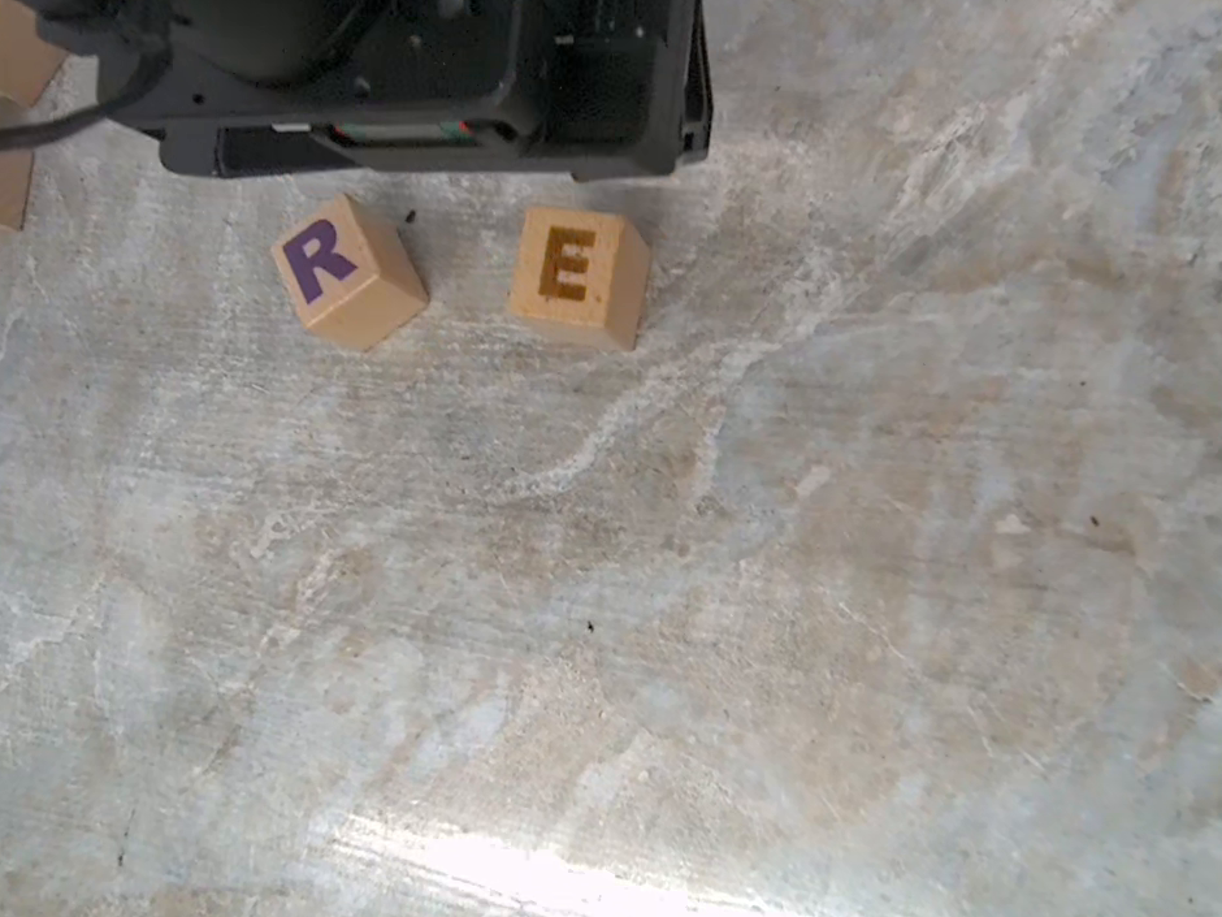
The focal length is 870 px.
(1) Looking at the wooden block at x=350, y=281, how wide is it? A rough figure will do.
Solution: Approximately 4 centimetres
